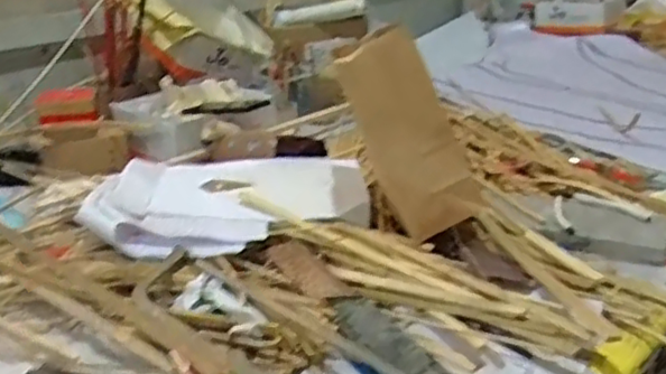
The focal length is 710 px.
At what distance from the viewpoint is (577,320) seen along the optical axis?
2.441 ft

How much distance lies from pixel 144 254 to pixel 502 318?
1.364 feet

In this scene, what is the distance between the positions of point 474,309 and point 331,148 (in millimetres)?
808

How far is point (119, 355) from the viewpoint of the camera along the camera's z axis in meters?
0.745

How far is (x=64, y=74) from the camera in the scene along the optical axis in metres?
1.499

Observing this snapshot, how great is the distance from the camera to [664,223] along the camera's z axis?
3.268ft

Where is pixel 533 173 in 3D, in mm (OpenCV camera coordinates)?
(338, -24, 1193)

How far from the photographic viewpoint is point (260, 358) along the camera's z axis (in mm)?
727

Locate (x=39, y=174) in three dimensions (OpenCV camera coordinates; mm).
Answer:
(-471, -21, 1134)

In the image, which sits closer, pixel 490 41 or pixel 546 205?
pixel 546 205

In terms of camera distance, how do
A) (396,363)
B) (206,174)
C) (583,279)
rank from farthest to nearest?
1. (206,174)
2. (583,279)
3. (396,363)

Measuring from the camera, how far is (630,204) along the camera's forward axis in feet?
3.445

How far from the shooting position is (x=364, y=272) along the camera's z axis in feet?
2.797

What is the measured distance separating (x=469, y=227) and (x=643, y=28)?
185.9cm

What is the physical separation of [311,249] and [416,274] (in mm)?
143

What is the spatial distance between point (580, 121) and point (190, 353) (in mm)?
1218

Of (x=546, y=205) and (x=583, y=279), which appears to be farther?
(x=546, y=205)

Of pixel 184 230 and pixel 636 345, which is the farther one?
pixel 184 230

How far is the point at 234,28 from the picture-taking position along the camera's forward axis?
64.56 inches

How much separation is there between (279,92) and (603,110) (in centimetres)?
72.5

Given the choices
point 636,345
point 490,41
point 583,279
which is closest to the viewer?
point 636,345

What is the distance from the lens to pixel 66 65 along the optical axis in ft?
4.884

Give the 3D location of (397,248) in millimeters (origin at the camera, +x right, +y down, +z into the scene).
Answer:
(81, 76, 882)
